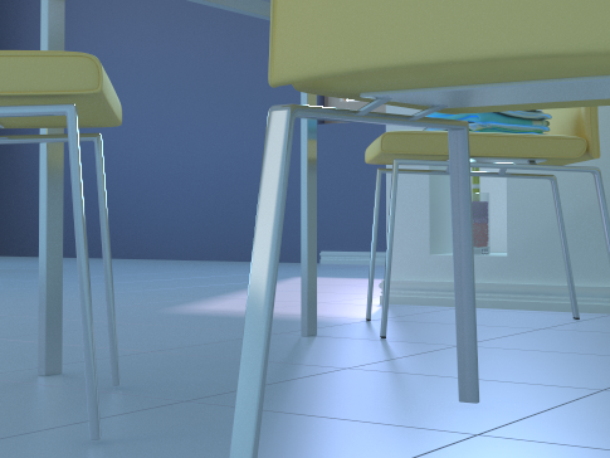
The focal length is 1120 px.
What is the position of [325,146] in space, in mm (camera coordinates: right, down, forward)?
(103, -422, 5686)

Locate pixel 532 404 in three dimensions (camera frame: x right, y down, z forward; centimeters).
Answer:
(27, 20, 131)

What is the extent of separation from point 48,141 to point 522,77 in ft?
2.43

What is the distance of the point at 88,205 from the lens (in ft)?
21.9

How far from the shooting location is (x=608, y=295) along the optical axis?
255 cm

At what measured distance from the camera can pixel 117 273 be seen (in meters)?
4.68

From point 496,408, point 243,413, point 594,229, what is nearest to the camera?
point 243,413

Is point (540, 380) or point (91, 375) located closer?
point (91, 375)

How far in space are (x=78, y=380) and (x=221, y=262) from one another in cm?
440

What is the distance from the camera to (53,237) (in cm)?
158

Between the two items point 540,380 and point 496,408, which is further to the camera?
point 540,380

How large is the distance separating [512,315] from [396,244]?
0.45 metres

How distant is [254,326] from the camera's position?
3.03 ft

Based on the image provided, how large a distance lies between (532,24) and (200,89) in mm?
5456

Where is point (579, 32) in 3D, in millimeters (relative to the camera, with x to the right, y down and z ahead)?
(196, -141, 785)

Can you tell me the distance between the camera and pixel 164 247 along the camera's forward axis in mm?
6333

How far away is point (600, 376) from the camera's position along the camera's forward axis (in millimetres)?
1531

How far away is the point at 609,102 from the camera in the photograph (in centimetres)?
114

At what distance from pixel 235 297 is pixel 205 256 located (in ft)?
9.84

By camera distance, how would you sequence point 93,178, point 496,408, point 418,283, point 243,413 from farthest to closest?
point 93,178
point 418,283
point 496,408
point 243,413

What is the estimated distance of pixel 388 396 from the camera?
1.37 meters

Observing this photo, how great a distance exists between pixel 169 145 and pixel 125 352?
4.53 metres

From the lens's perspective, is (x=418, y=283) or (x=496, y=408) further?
(x=418, y=283)
